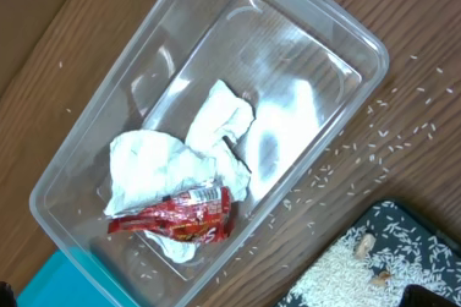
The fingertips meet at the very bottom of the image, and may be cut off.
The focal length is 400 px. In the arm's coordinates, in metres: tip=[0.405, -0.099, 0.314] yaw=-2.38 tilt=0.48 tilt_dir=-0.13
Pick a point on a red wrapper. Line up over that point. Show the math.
Red wrapper: at (188, 218)
Going straight down, the gripper lands at: (305, 176)
Error right in the picture ≈ -0.116 m
Error up in the picture ≈ -0.046 m
Picture right, in the arm's axes = (cos(yaw), sin(yaw)) = (cos(-2.38), sin(-2.38)) = (-0.724, -0.690)
Picture up, in the arm's axes = (-sin(yaw), cos(yaw)) = (0.690, -0.724)
Move = error right × picture right + error up × picture up = -0.116 × (-0.724, -0.690) + (-0.046) × (0.690, -0.724) = (0.052, 0.113) m
New position = tip + move = (0.405, -0.099) + (0.052, 0.113) = (0.457, 0.014) m
Length of the move = √(0.052² + 0.113²) = 0.124 m
Already lined up (within 0.02 m)? 0.124 ≥ 0.02, so no
